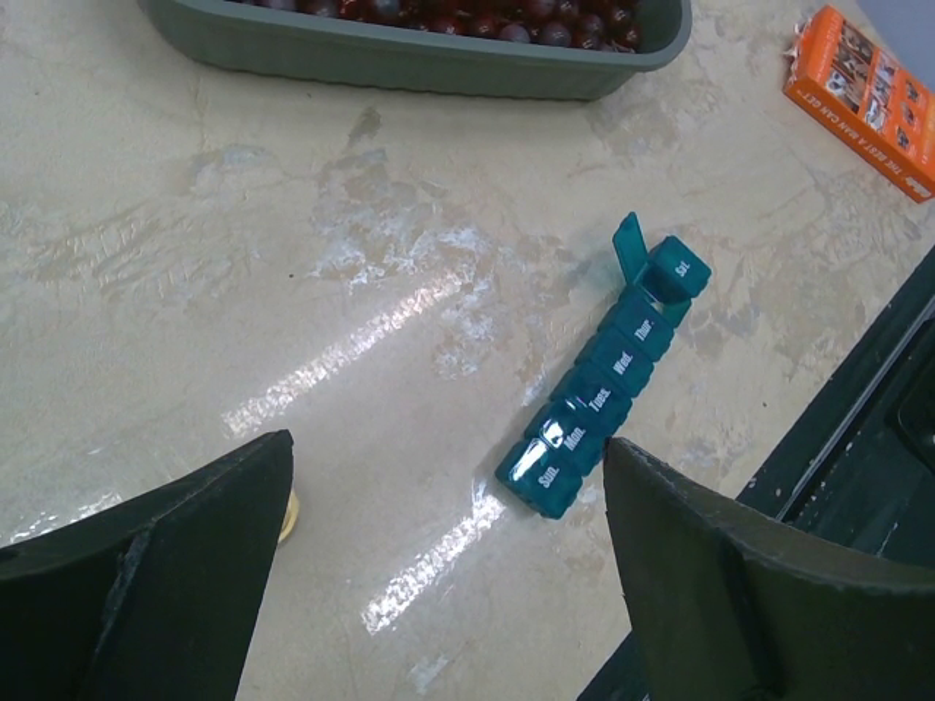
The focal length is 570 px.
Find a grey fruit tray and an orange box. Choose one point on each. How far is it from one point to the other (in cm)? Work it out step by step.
Grey fruit tray: pixel (228, 35), depth: about 27.9 cm
Orange box: pixel (845, 81), depth: about 48.5 cm
Gap in the image plane: about 44.8 cm
Depth gap = 48.5 - 27.9 = 20.6 cm
Distance = sqrt(gap in the image plane^2 + depth gap^2) = sqrt(44.8^2 + 20.6^2) = 49.3 cm
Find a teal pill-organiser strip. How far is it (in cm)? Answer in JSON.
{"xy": [547, 466], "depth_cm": 30.4}
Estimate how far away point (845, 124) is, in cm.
49.0
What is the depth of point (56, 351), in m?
0.26
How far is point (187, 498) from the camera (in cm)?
9.6
